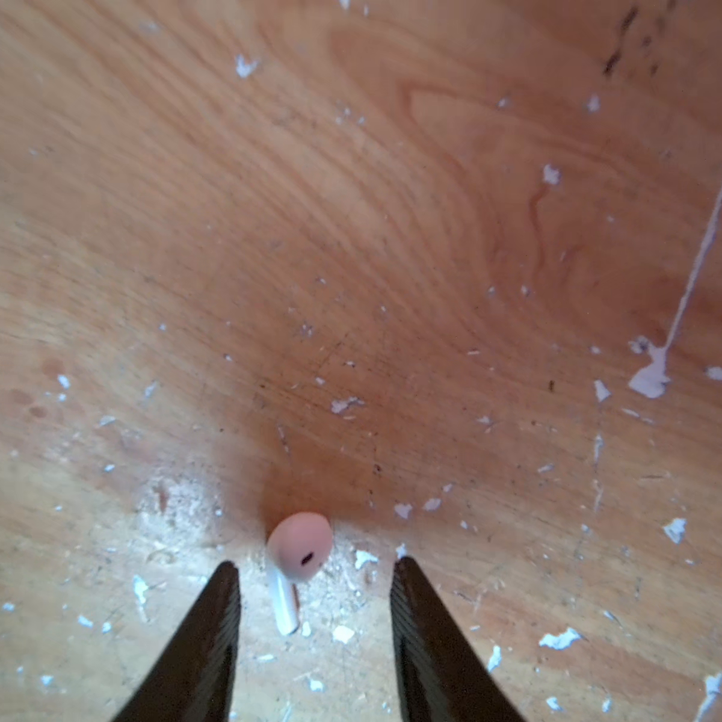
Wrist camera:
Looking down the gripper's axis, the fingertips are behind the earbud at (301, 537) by 1.2 cm.
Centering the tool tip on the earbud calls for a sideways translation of 0.3 cm to the left.
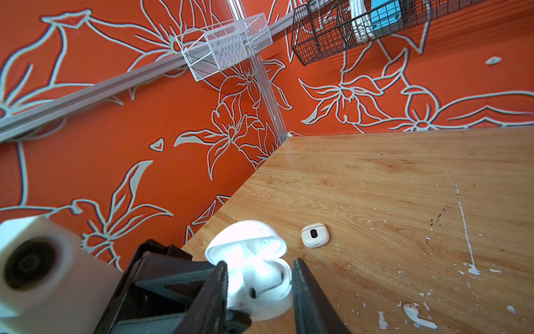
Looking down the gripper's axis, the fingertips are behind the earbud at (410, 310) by 7.2 cm.
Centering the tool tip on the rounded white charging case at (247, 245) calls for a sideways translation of 0.6 cm to the left.
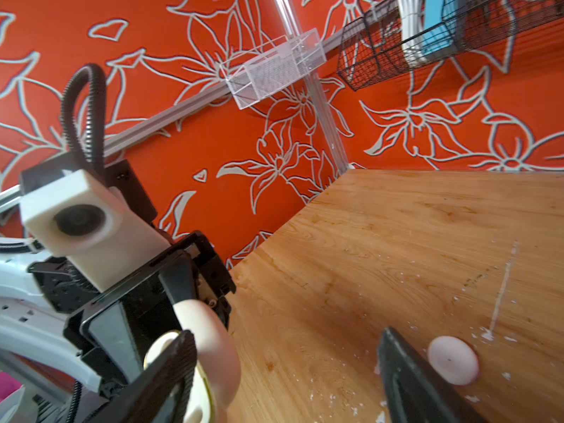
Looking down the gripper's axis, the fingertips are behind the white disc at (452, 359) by 10.6 cm.
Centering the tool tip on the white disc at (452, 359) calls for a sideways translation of 19.3 cm to the right.
